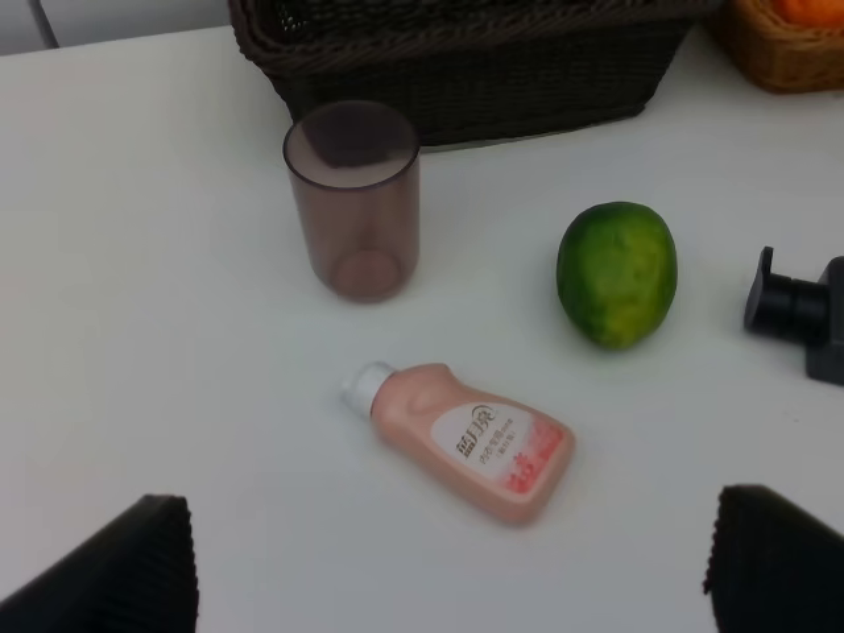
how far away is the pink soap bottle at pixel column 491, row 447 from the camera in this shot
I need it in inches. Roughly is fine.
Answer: 15 inches
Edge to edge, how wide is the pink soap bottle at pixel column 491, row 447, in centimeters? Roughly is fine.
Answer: 5 centimeters
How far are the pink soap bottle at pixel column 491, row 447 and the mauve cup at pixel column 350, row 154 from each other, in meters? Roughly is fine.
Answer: 0.18 meters
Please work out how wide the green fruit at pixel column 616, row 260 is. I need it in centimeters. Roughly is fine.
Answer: 6 centimeters
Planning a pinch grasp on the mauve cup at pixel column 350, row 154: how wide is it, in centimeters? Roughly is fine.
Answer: 6 centimeters
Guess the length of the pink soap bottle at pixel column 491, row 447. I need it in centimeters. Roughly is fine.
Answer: 11 centimeters
